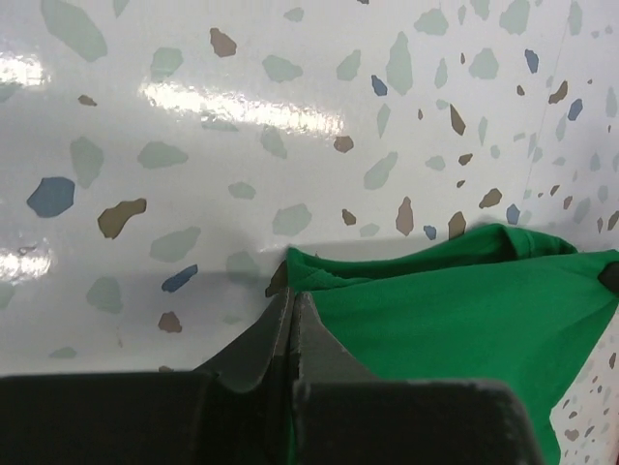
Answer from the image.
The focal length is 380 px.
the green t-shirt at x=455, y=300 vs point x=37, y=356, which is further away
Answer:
The green t-shirt at x=455, y=300.
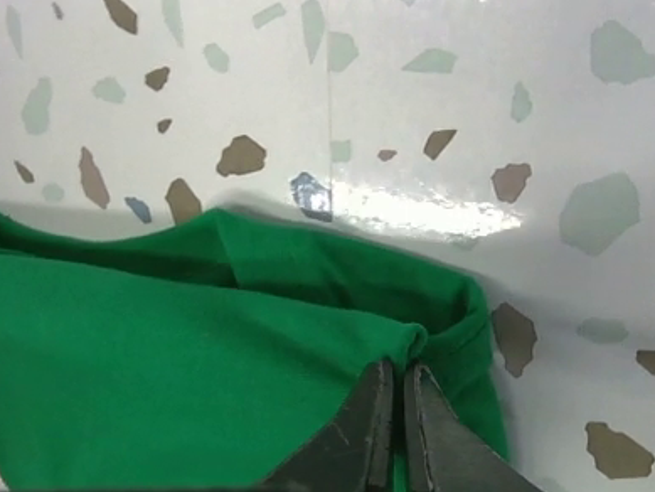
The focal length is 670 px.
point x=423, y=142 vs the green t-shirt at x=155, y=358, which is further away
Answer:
The green t-shirt at x=155, y=358.
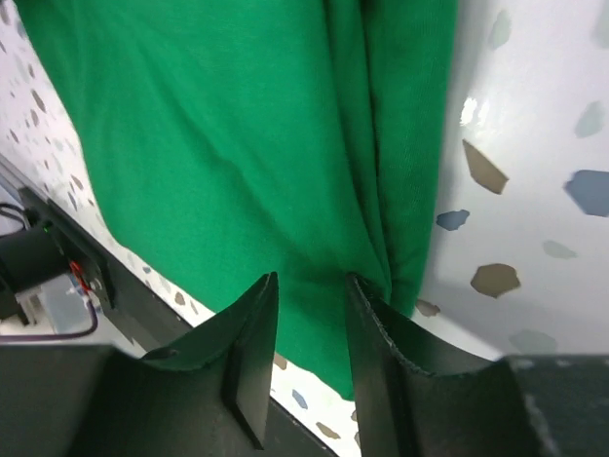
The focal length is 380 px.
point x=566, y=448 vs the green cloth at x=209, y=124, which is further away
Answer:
The green cloth at x=209, y=124.
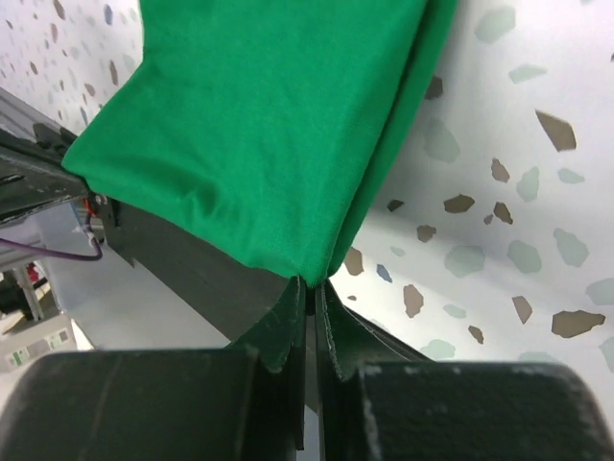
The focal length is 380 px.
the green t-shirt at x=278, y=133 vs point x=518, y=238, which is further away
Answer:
The green t-shirt at x=278, y=133.
